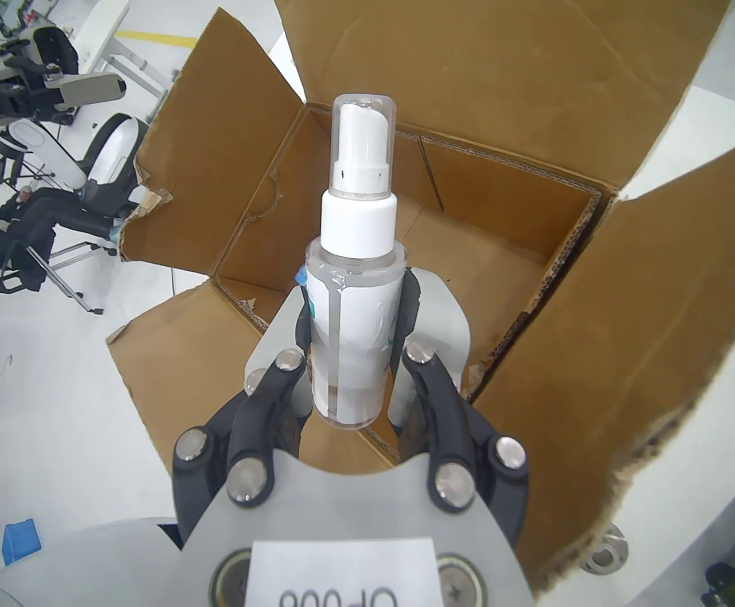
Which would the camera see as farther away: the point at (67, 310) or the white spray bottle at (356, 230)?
the point at (67, 310)
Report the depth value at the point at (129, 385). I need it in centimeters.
~23.6cm
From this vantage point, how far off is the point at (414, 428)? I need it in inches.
~3.1in
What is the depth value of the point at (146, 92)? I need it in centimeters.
~219.2cm
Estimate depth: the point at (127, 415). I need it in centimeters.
~166.8cm
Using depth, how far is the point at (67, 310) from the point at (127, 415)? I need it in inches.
~48.7in
